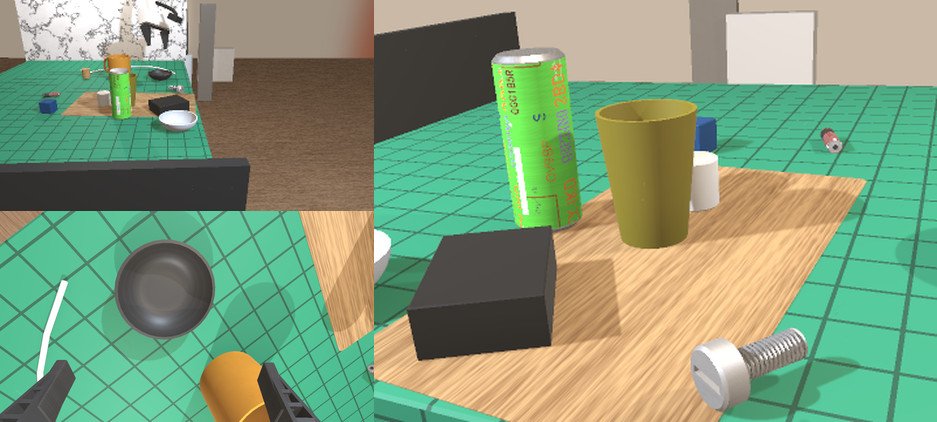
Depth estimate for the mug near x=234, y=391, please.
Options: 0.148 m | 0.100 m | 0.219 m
0.219 m
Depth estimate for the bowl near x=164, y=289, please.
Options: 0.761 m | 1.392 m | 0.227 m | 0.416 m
0.227 m
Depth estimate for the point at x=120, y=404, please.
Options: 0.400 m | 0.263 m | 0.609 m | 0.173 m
0.263 m
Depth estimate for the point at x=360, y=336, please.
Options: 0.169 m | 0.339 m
0.339 m
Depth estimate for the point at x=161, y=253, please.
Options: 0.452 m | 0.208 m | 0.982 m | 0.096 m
0.208 m
